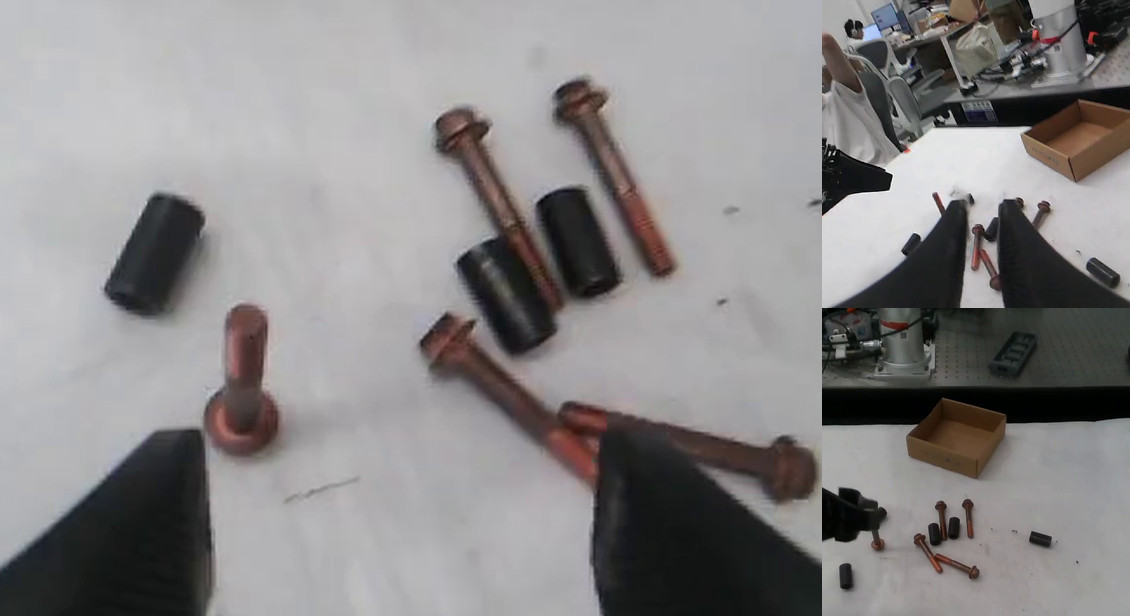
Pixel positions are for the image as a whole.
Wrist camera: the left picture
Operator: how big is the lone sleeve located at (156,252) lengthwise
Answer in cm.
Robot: 3.6
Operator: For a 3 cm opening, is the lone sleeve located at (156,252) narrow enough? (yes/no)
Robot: Yes.
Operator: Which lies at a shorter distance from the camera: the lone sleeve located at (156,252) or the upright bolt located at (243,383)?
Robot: upright bolt
